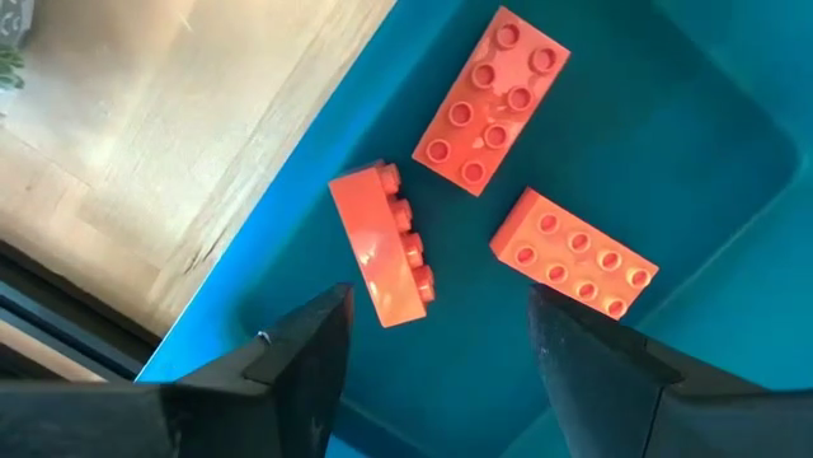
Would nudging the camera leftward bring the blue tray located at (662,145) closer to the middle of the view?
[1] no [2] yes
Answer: 1
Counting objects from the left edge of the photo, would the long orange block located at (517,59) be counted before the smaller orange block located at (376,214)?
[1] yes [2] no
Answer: 2
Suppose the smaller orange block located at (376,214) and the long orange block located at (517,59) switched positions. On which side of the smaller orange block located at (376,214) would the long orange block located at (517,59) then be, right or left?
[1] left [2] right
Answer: 1
